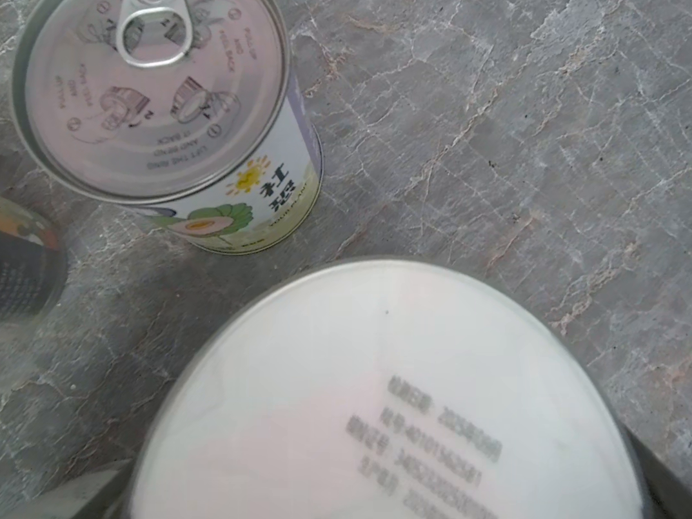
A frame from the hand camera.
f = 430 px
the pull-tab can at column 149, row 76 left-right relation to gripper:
Left
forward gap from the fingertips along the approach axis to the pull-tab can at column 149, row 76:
2.5 inches
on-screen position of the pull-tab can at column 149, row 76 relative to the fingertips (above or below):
Above
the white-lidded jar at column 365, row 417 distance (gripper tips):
1.4 inches
